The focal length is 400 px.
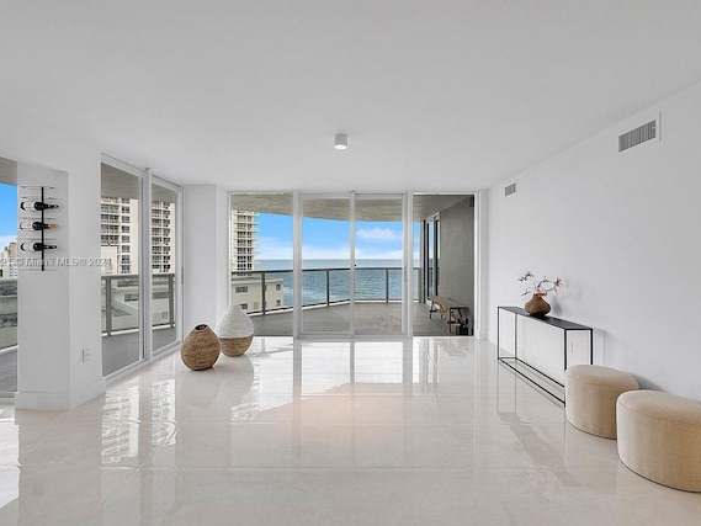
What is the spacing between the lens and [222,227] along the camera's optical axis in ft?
21.8

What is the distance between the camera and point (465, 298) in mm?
7482

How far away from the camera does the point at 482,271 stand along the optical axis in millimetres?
6572

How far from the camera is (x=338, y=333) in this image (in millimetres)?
6736

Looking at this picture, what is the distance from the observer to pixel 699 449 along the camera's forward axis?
89.4 inches

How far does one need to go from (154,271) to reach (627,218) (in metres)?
5.39

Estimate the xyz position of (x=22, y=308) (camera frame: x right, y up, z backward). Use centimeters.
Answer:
(-291, -40, -361)

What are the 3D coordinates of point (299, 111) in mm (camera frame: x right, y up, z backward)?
(-388, 1168, -3119)

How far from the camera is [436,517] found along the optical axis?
2.08 meters

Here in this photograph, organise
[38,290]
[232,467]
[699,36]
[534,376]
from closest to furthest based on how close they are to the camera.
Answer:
[699,36], [232,467], [38,290], [534,376]

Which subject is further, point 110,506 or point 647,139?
point 647,139

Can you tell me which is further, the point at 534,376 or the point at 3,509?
the point at 534,376

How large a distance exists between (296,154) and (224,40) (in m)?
2.31

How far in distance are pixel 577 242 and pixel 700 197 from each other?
4.57ft

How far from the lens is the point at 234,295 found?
7.31 m

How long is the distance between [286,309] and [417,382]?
482cm

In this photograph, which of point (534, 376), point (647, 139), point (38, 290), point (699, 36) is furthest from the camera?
point (534, 376)

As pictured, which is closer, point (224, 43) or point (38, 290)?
point (224, 43)

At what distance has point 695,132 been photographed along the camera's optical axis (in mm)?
2645

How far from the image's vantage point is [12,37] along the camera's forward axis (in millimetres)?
2085

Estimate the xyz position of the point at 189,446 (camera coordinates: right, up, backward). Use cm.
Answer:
(-114, -129, -286)

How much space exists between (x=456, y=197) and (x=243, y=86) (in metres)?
5.65

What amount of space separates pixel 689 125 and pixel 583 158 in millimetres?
1199
